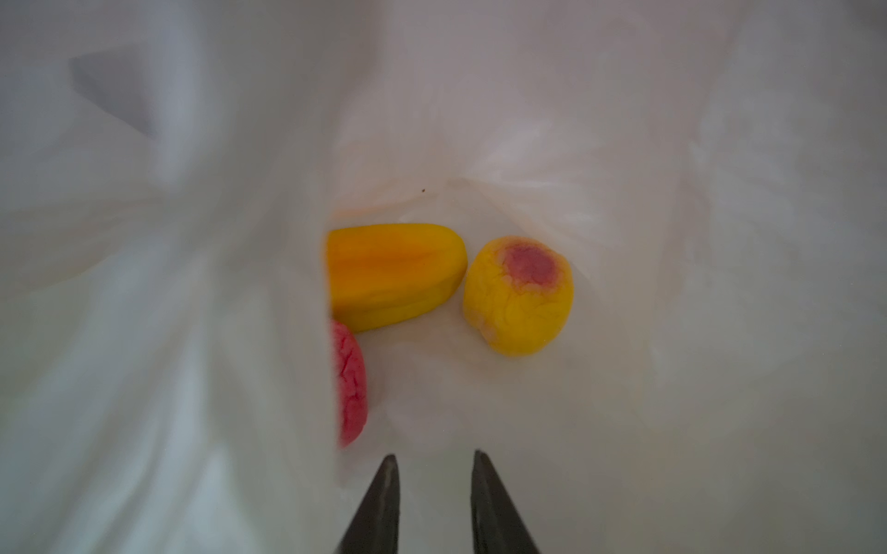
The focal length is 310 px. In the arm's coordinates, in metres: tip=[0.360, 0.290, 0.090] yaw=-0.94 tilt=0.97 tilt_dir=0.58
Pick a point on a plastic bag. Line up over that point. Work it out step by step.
Plastic bag: at (666, 422)
Where the gripper would land: (420, 472)
Gap right in the image ≈ 0.147 m
Gap up in the image ≈ 0.024 m
Image right, in the arm's axes = (cos(yaw), sin(yaw)) = (cos(-0.94), sin(-0.94)) = (0.590, -0.808)
Image up, in the arm's axes = (-sin(yaw), cos(yaw)) = (0.808, 0.590)
Move = gap right × image right + gap up × image up = 0.147 × (0.590, -0.808) + 0.024 × (0.808, 0.590) = (0.106, -0.105) m
Target = tip + move = (0.360, 0.290) + (0.106, -0.105) = (0.466, 0.185) m
Distance to move = √(0.106² + (-0.105)²) = 0.149 m
Lined up already (within 0.02 m)? 0.149 ≥ 0.02, so no
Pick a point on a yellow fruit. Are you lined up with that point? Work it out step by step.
Yellow fruit: at (395, 266)
Where the gripper would land: (420, 472)
Gap right in the image ≈ -0.017 m
Gap up in the image ≈ 0.095 m
Image right, in the arm's axes = (cos(yaw), sin(yaw)) = (cos(-0.94), sin(-0.94)) = (0.590, -0.808)
Image up, in the arm's axes = (-sin(yaw), cos(yaw)) = (0.808, 0.590)
Move = gap right × image right + gap up × image up = -0.017 × (0.590, -0.808) + 0.095 × (0.808, 0.590) = (0.067, 0.070) m
Target = tip + move = (0.360, 0.290) + (0.067, 0.070) = (0.427, 0.360) m
Distance to move = √(0.067² + 0.070²) = 0.097 m
Lined up (within 0.02 m)? 0.097 ≥ 0.02, so no
